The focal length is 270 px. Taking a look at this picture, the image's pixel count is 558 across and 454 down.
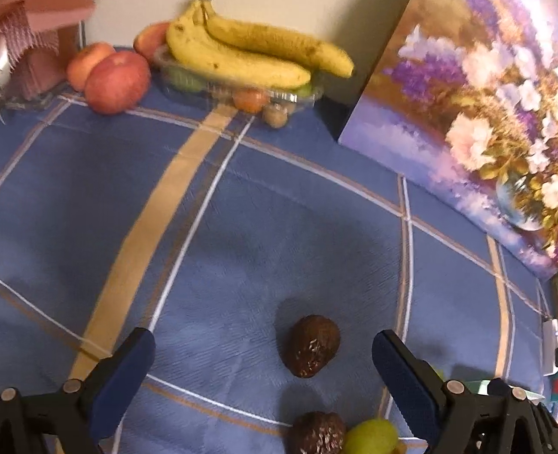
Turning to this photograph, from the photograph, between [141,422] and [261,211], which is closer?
[141,422]

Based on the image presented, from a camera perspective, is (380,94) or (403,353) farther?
(380,94)

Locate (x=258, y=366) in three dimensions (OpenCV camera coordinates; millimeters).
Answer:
(-13, 95, 162)

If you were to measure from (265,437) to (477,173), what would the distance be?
37.7 cm

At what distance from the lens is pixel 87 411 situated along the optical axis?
0.044m

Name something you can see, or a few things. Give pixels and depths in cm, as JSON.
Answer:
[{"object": "green fruit", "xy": [369, 443], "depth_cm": 12.6}]

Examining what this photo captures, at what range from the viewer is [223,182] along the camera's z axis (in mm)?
224

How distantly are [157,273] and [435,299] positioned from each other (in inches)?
10.33

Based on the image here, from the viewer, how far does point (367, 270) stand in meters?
0.224

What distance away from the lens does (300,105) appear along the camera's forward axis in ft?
0.890

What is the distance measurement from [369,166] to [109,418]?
32.1cm

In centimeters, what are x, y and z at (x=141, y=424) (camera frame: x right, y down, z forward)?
(-8.9, 12.7, 11.8)

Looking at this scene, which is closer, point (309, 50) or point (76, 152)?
point (76, 152)

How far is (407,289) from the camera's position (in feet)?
0.749

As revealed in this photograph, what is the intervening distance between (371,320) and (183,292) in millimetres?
153

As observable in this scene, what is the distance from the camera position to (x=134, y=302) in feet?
0.514

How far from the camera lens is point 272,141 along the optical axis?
26.9cm

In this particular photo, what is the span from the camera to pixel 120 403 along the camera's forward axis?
0.197 feet
